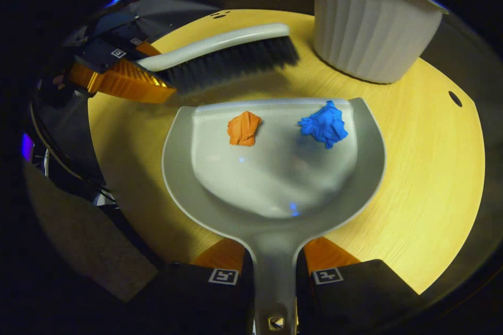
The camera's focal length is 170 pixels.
1. Estimate the true distance between the orange crumpled scrap at (x=244, y=128) and the broom at (x=229, y=56). Use millimetres.
84 mm
2. Looking at the orange crumpled scrap, how wide is it in millimetres?
31 mm
3. Pick the farther one: the orange crumpled scrap or the broom.
The orange crumpled scrap
